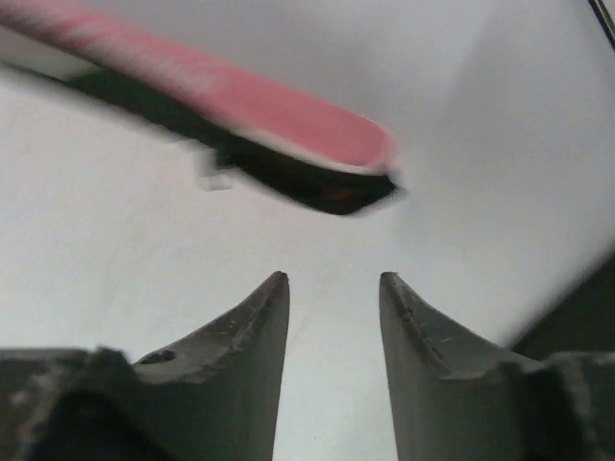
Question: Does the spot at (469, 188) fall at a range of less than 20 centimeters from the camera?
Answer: no

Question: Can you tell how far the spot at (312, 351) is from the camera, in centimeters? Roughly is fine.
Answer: It's roughly 24 centimeters from the lens.

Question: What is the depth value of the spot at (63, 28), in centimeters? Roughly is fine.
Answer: Close to 16 centimeters.

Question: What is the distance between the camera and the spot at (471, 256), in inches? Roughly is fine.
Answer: Depth: 10 inches.

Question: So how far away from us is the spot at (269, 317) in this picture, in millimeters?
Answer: 106 millimeters, roughly.

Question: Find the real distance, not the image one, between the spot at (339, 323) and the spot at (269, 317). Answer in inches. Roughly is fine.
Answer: The distance is about 6 inches.

